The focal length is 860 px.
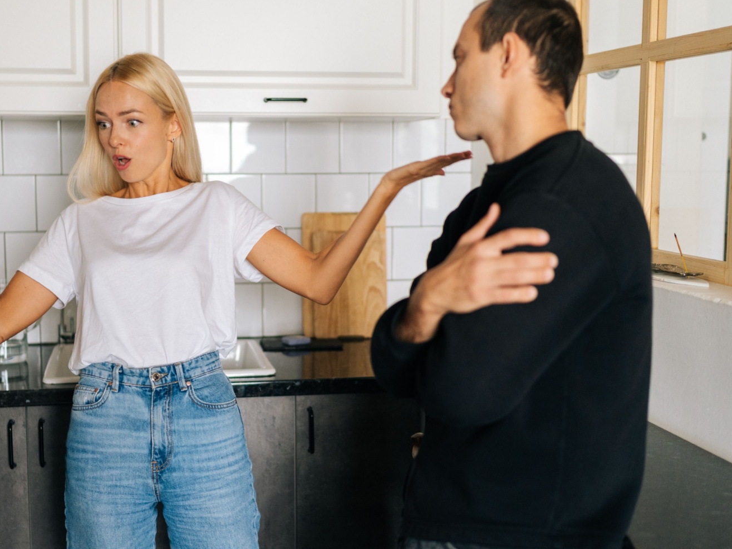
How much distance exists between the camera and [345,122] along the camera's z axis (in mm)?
2739

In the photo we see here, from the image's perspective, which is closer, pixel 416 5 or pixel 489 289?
pixel 489 289

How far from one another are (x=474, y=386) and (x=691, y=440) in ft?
3.41

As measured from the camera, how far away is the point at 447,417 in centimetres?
101

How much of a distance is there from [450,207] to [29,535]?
1.62 m

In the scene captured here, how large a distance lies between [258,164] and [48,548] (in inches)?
50.2

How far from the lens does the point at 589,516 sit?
3.51ft

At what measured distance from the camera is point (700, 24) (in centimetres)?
202

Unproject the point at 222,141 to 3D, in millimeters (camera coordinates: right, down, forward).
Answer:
(-449, -416, 2667)

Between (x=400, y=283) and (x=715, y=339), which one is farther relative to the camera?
(x=400, y=283)

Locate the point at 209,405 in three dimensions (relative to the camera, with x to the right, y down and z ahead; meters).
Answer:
(-0.31, 0.26, 1.70)

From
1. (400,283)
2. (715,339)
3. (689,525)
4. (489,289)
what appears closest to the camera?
(489,289)

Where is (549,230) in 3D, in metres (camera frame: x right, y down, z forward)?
(0.21, -0.05, 0.98)

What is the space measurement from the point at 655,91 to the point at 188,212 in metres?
1.17

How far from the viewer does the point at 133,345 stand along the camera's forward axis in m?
1.68

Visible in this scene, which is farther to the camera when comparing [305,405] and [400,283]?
[400,283]

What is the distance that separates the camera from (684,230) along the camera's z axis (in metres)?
2.14

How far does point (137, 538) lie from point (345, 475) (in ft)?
2.26

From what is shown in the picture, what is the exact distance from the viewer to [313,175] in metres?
2.74

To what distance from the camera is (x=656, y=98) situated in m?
2.14

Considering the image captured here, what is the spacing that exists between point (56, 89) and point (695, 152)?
1.60 m

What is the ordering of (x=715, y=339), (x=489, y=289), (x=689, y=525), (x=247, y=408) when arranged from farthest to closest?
1. (x=247, y=408)
2. (x=715, y=339)
3. (x=689, y=525)
4. (x=489, y=289)

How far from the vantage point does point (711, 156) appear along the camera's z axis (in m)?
2.06
